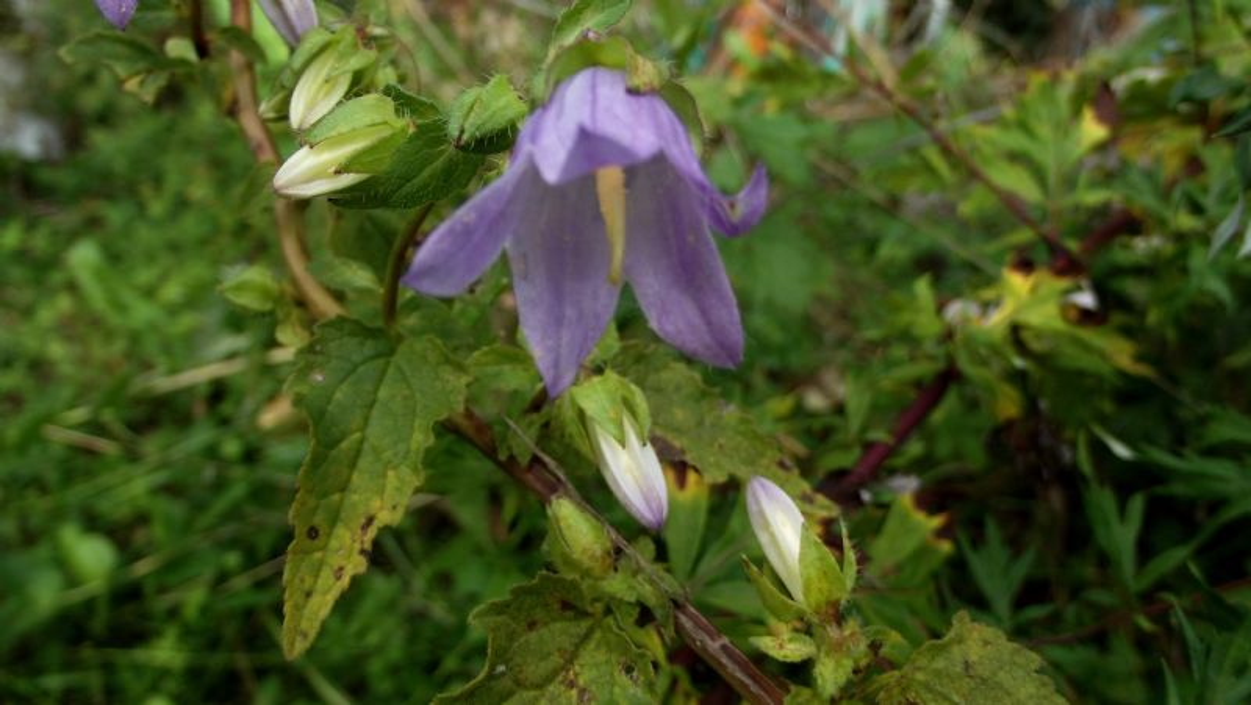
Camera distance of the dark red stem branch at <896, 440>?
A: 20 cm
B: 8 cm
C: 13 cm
A

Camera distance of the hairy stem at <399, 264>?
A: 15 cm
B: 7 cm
A

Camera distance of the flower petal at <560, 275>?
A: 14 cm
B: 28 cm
A

